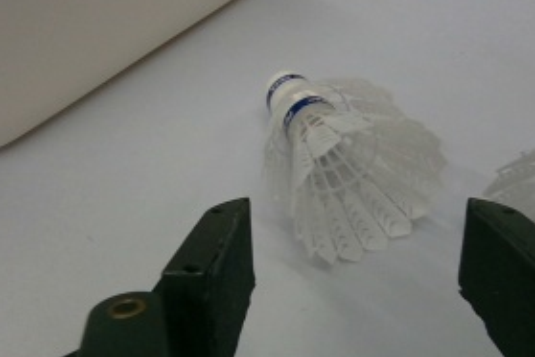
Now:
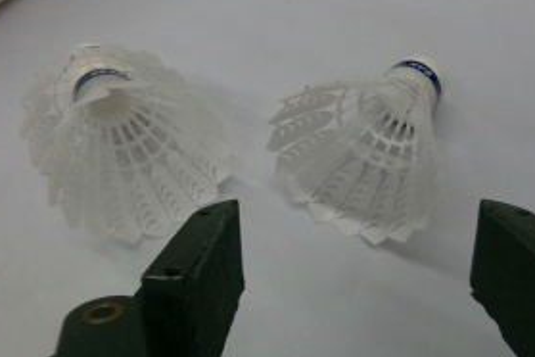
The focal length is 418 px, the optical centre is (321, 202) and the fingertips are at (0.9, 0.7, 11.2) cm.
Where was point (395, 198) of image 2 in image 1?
out of view
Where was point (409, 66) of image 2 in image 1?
out of view
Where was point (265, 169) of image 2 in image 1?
[455, 213]
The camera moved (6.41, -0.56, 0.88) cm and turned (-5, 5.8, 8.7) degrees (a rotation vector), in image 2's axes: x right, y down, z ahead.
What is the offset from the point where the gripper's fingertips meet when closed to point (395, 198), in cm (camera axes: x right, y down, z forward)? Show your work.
Match in image 1: out of view, so can't triangulate
Depth by eye ≈ 16.6 cm
Right of the camera = (x - centre x) · depth / focal length = (395 - 321) · 16.6 / 418 = 2.9 cm
Down from the camera = (y - centre y) · depth / focal length = (198 - 202) · 16.6 / 418 = -0.2 cm
From the fingertips = (right, down, depth) - fingertips = (2.9, -0.2, 16.6) - (0.9, 0.7, 11.2) = (2.0, -0.9, 5.4) cm
If I closed now, would that point be between the fingertips? no
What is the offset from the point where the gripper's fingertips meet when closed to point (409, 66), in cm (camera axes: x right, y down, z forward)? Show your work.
Match in image 1: out of view, so can't triangulate
Depth by eye ≈ 16.7 cm
Right of the camera = (x - centre x) · depth / focal length = (409 - 321) · 16.7 / 418 = 3.5 cm
Down from the camera = (y - centre y) · depth / focal length = (66 - 202) · 16.7 / 418 = -5.4 cm
From the fingertips = (right, down, depth) - fingertips = (3.5, -5.4, 16.7) - (0.9, 0.7, 11.2) = (2.6, -6.1, 5.5) cm
If I closed now, would that point be between the fingertips? no
